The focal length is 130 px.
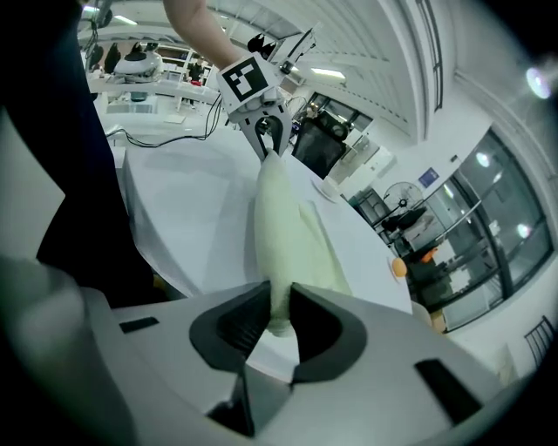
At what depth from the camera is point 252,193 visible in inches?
11.55

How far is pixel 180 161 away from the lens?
9.19 inches

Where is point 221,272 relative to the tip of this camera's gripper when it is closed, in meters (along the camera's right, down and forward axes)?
(-0.075, 0.017, 0.056)

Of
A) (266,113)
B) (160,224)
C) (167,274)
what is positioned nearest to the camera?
(167,274)

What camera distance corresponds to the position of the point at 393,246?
2.564m

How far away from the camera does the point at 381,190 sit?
2620mm

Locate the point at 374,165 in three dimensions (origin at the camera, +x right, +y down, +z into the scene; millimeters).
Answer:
(2130, -1254, 2512)

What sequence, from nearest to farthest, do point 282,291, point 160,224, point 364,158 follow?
point 282,291 → point 160,224 → point 364,158

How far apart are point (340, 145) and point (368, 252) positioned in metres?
1.089

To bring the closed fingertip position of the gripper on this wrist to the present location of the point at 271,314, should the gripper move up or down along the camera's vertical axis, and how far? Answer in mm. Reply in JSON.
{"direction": "down", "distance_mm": 29}

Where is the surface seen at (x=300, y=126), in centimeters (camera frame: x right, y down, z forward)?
(16.6, -82.0, 99.7)

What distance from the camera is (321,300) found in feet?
0.250

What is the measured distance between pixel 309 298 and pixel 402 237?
12.263 ft

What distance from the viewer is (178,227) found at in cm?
16.4

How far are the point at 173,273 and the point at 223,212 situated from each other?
12.6cm

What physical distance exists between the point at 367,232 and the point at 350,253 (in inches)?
11.35

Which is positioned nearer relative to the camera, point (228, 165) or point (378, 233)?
point (228, 165)

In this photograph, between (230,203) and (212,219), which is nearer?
(212,219)

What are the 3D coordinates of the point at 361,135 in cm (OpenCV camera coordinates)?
(198.3, -211.5, 262.2)

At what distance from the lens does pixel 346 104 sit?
323.2 cm

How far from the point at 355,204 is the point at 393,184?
3.391 feet

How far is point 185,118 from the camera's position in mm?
987

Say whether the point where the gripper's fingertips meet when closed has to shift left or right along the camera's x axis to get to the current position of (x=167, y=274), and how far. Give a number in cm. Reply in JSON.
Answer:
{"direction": "left", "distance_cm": 13.2}

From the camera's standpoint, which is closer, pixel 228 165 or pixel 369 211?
pixel 228 165

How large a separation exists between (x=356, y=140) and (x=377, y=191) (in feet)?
4.476

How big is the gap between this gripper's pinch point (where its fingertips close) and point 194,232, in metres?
0.145

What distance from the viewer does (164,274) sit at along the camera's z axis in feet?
0.401
